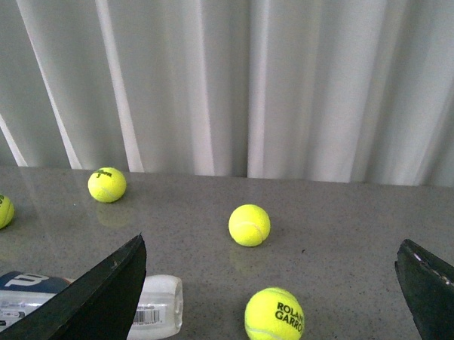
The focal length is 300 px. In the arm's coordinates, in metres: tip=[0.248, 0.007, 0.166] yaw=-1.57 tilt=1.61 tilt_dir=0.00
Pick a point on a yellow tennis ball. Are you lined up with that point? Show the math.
Yellow tennis ball: at (274, 313)
Spot straight below the gripper: below the image
Gap right in the image ≈ 0.021 m
Gap up in the image ≈ 0.137 m
Image right, in the arm's axes = (cos(yaw), sin(yaw)) = (cos(-1.57), sin(-1.57)) = (0.001, -1.000)
Image up, in the arm's axes = (-sin(yaw), cos(yaw)) = (1.000, 0.001)
Move = gap right × image right + gap up × image up = 0.021 × (0.001, -1.000) + 0.137 × (1.000, 0.001) = (0.137, -0.021) m
Target = tip + move = (0.248, 0.007) + (0.137, -0.021) = (0.385, -0.014) m
Length of the move = √(0.137² + (-0.021)²) = 0.139 m
Lined up (within 0.02 m)? 0.139 ≥ 0.02, so no
